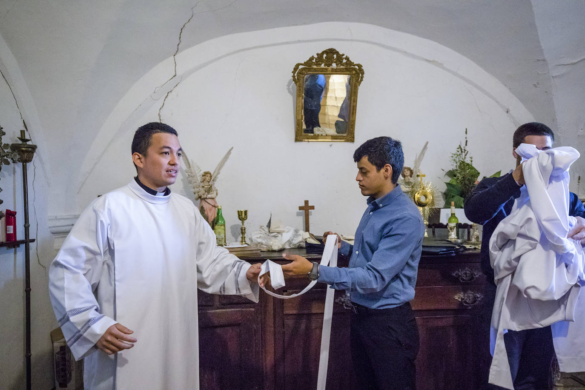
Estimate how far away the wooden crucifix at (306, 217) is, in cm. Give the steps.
Opposite edges: (312, 205), (306, 231)
Actual span ≈ 26.3 cm
Span in pixels = √((312 - 306)² + (231 - 205)²) = 27 px
Focal length ≈ 420 px
Distance from the camera = focal length · actual span / span in pixels = 420 · 26.3 / 27 = 409.1 cm
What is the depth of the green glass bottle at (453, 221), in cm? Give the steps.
Opposite edges: (453, 201), (451, 240)
Actual span ≈ 36.1 cm
Span in pixels = √((453 - 451)² + (240 - 201)²) = 39 px
Distance from the camera = focal length · actual span / span in pixels = 420 · 36.1 / 39 = 388.8 cm
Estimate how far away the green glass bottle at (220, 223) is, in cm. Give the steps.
Opposite edges: (218, 205), (219, 246)
Actual span ≈ 35.1 cm
Span in pixels = √((219 - 218)² + (246 - 205)²) = 41 px
Distance from the camera = focal length · actual span / span in pixels = 420 · 35.1 / 41 = 359.6 cm
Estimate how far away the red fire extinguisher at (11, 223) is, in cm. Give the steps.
Opposite edges: (10, 209), (11, 241)
Actual span ≈ 24.5 cm
Span in pixels = √((11 - 10)² + (241 - 209)²) = 32 px
Distance from the camera = focal length · actual span / span in pixels = 420 · 24.5 / 32 = 321.6 cm
